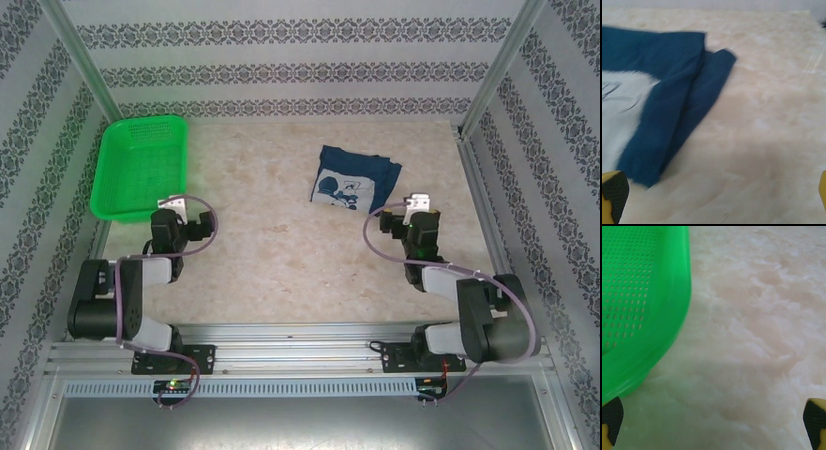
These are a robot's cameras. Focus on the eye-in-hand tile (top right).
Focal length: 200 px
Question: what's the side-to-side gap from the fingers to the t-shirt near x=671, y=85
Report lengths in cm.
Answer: 5.5 cm to the left

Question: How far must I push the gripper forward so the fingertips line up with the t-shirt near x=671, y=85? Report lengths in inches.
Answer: 5.2 in

